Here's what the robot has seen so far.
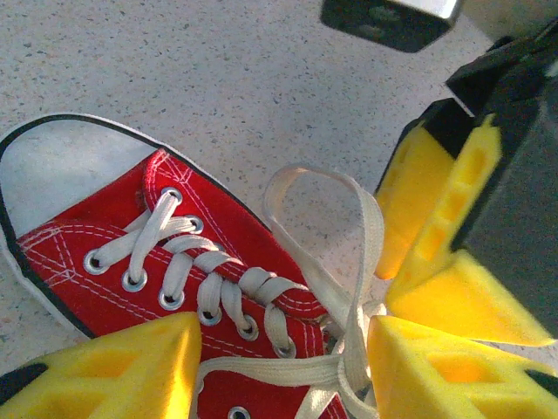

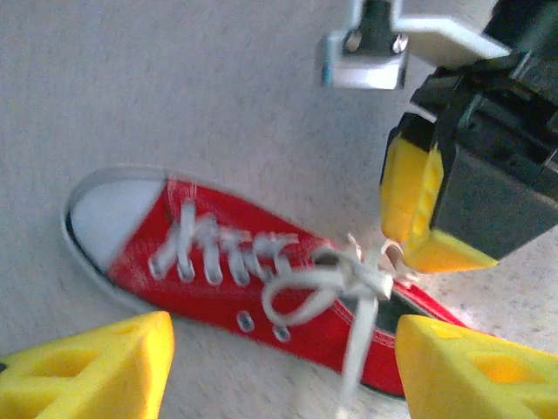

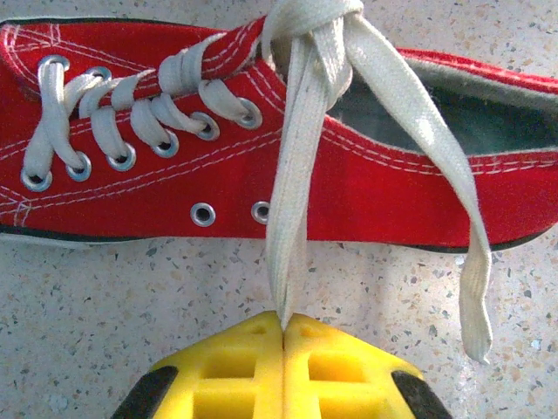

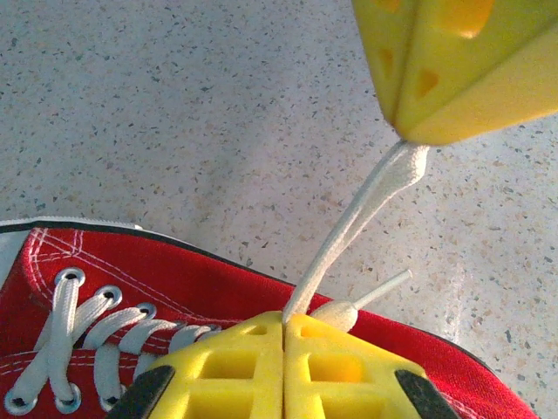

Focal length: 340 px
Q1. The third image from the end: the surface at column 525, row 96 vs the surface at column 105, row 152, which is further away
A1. The surface at column 105, row 152 is farther.

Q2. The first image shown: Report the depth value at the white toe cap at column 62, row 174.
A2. About 13.6 cm.

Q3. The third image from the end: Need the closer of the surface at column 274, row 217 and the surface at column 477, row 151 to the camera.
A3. the surface at column 477, row 151

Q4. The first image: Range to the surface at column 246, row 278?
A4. 12.2 cm from the camera.

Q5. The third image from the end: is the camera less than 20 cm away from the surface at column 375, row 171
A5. Nope.

